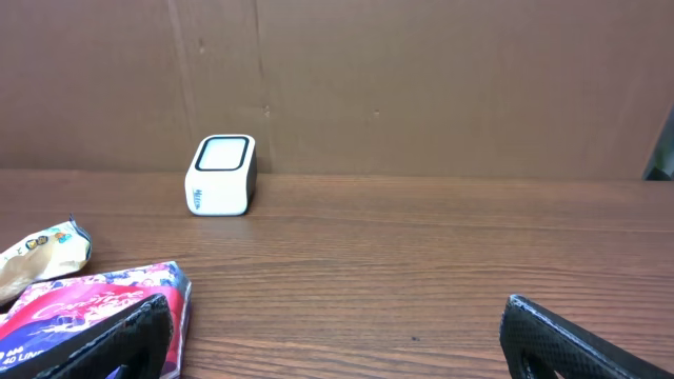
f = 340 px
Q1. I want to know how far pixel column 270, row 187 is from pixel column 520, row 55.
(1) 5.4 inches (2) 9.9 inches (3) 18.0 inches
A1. 3

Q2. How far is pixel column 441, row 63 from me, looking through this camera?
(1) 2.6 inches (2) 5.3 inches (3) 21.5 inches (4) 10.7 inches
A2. 3

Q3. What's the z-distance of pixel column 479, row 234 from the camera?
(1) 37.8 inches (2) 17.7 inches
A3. 2

